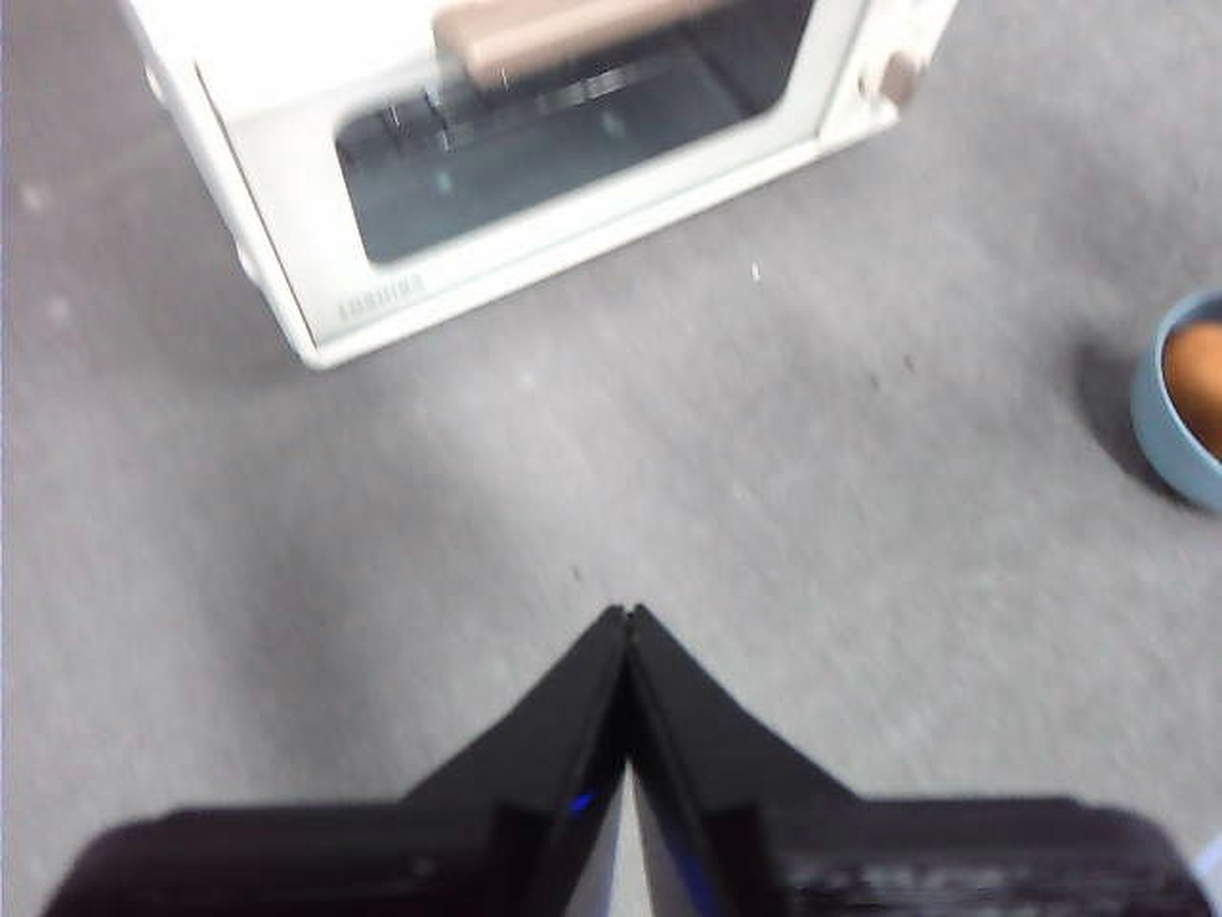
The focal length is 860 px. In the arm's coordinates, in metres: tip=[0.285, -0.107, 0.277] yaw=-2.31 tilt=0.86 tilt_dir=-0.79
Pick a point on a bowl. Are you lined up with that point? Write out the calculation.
Bowl: at (1184, 394)
Spot straight below the gripper: (593, 841)
Offset right in the picture ≈ 0.288 m
Offset up in the picture ≈ 0.196 m
Picture right, in the arm's axes = (cos(yaw), sin(yaw)) = (cos(-2.31), sin(-2.31)) = (-0.674, -0.739)
Picture up, in the arm's axes = (-sin(yaw), cos(yaw)) = (0.739, -0.674)
Move = offset right × picture right + offset up × picture up = 0.288 × (-0.674, -0.739) + 0.196 × (0.739, -0.674) = (-0.049, -0.345) m
New position = tip + move = (0.285, -0.107) + (-0.049, -0.345) = (0.236, -0.452) m
Length of the move = √((-0.049)² + (-0.345)²) = 0.348 m
Lined up (within 0.02 m)? 0.348 ≥ 0.02, so no
